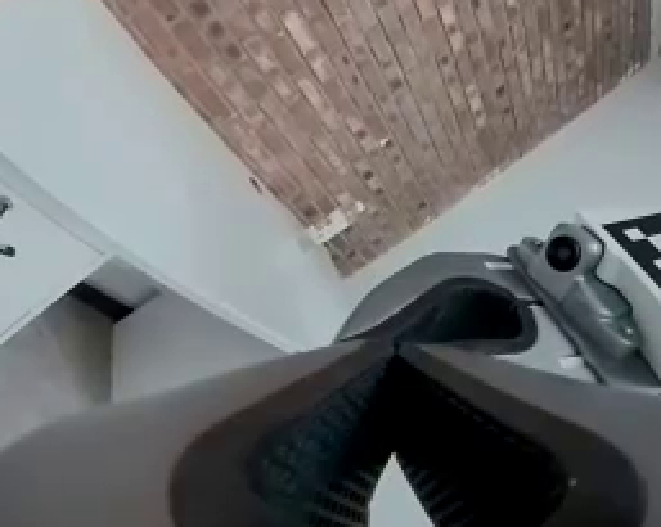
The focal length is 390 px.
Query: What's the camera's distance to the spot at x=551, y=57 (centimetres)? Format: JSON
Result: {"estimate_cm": 117.9}
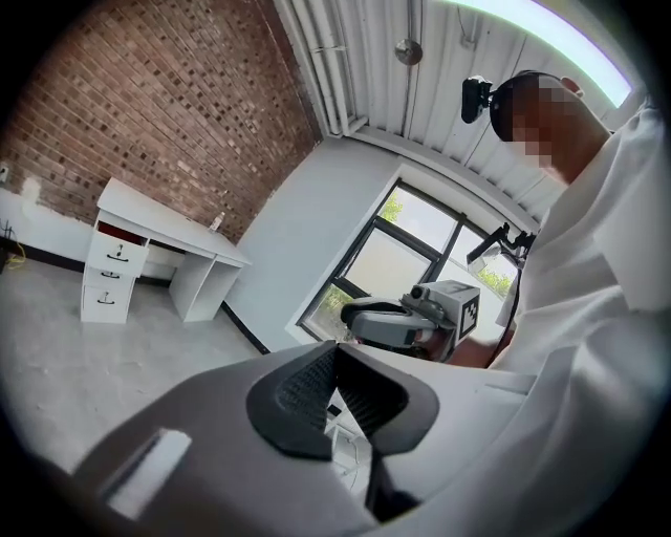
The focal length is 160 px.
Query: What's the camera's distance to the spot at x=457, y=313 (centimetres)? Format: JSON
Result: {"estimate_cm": 16.5}
